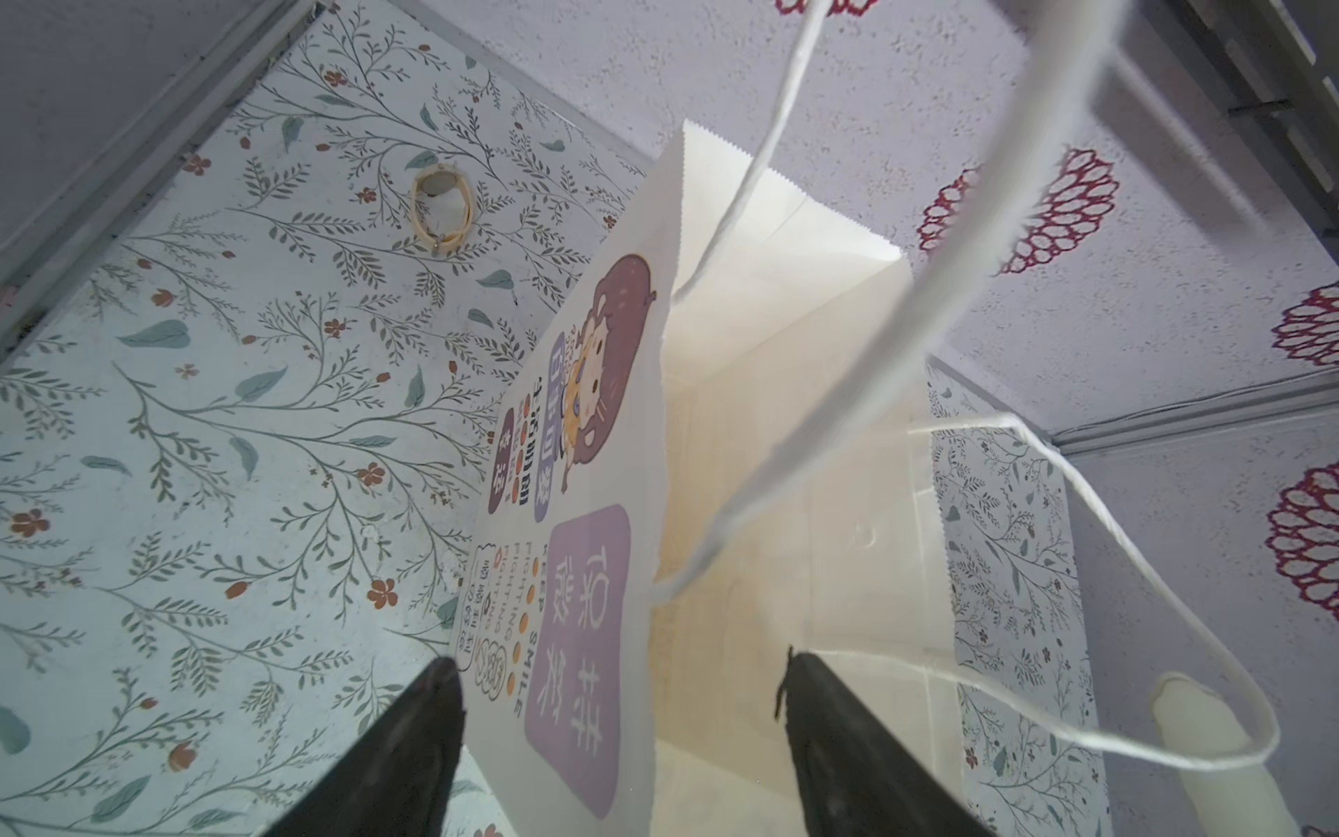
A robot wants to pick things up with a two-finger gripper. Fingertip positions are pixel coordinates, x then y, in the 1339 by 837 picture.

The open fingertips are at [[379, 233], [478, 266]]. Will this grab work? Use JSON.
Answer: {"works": false, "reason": "slips"}

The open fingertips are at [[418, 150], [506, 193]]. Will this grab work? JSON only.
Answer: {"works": false, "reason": "misses"}

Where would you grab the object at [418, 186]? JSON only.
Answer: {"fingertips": [[395, 206], [483, 222]]}

